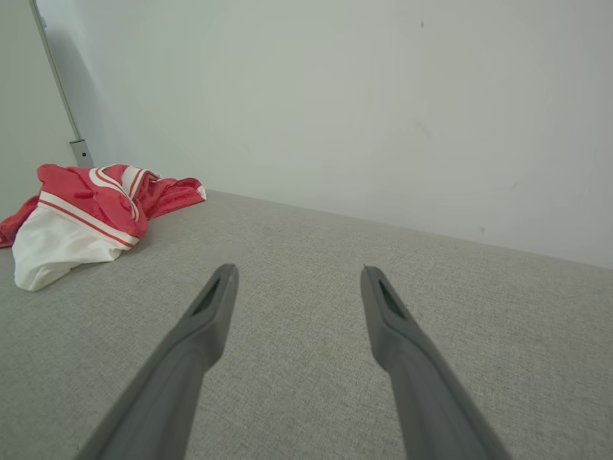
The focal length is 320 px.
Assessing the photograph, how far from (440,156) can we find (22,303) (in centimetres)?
60.2

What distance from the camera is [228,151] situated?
0.826 metres

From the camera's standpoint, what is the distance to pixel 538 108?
1.492ft

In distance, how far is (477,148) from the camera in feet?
1.706

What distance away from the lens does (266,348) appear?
0.214 m

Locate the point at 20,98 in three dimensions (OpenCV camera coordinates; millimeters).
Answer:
(-814, -376, 854)

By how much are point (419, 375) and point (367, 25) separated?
1.925 ft

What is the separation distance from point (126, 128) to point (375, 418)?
1.158 m

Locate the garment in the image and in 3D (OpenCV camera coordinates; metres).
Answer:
(81, 218), at (-0.259, -0.013, 0.355)

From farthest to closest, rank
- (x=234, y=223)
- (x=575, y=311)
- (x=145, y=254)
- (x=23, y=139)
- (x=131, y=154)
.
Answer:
(x=131, y=154), (x=23, y=139), (x=234, y=223), (x=145, y=254), (x=575, y=311)

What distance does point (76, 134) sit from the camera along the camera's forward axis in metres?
1.002

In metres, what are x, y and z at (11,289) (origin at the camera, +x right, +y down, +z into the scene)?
(-0.294, 0.060, 0.301)

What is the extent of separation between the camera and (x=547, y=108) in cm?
45.0

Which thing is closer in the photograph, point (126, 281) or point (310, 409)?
point (310, 409)

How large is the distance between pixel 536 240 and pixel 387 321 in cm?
58.9

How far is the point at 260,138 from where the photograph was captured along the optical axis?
74.8cm

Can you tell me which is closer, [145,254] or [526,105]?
[145,254]

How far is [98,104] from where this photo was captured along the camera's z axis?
105.7 centimetres
